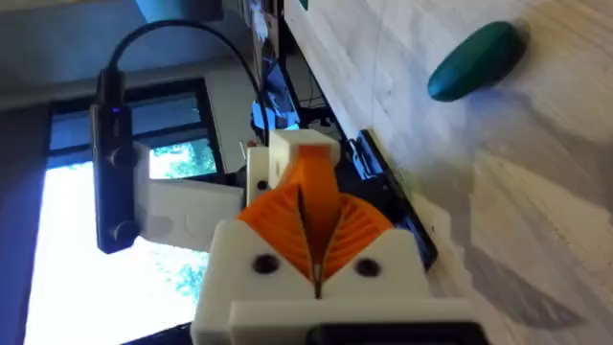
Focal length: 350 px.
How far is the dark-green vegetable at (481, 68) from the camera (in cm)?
25.6
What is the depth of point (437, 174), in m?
0.354
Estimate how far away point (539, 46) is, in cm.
21.6
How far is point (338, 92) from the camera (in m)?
0.587
